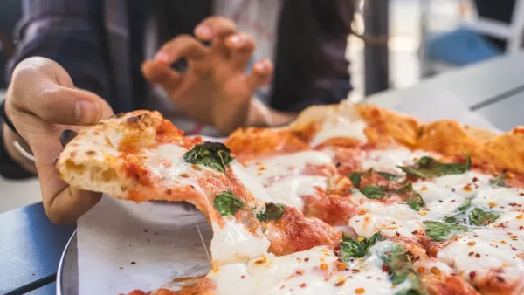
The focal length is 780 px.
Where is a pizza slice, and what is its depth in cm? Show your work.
Location: (188, 179)
Endpoints: (78, 134), (332, 244)
Apparent size = sqrt((332 - 78)**2 + (244 - 134)**2) = 277 px
Physical size ~ 13.8 cm
Depth = focal length * physical size / apparent size = 780 * 13.8 / 277 = 38.9 cm
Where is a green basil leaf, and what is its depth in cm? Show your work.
Location: (436, 168)
Endpoints: (398, 167), (471, 165)
Apparent size = sqrt((471 - 398)**2 + (167 - 165)**2) = 73 px
Physical size ~ 4.4 cm
Depth = focal length * physical size / apparent size = 780 * 4.4 / 73 = 47.0 cm
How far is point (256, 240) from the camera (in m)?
0.377
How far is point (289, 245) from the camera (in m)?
0.386
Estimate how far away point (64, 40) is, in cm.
62.6
